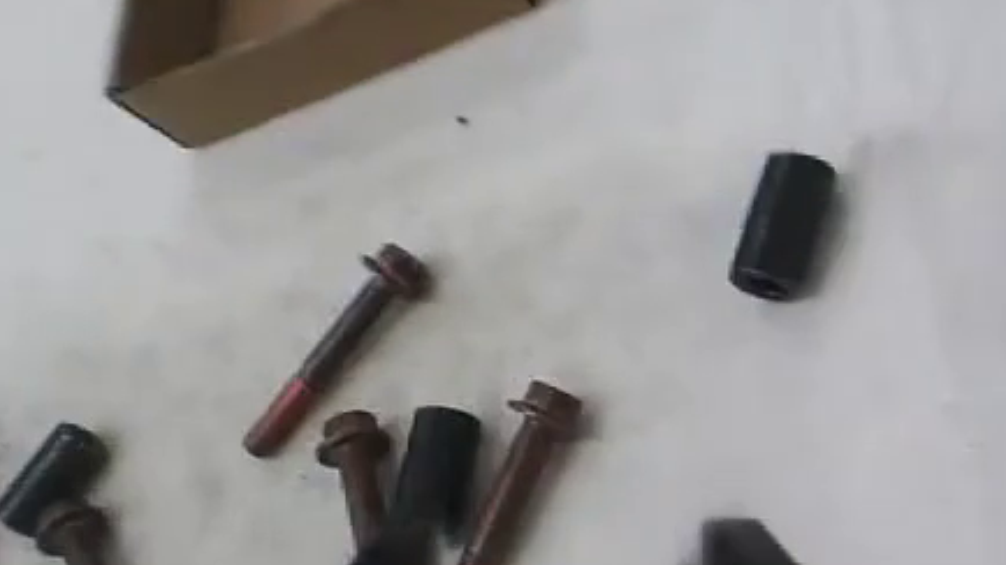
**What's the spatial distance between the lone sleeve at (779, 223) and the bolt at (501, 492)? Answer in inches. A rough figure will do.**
Roughly 4 in.

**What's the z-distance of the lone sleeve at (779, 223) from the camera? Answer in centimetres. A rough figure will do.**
Its depth is about 27 cm.

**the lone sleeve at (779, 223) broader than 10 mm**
yes

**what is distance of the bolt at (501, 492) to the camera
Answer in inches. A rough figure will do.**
Roughly 11 in.

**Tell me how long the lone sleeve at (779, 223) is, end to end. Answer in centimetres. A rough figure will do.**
Roughly 4 cm.

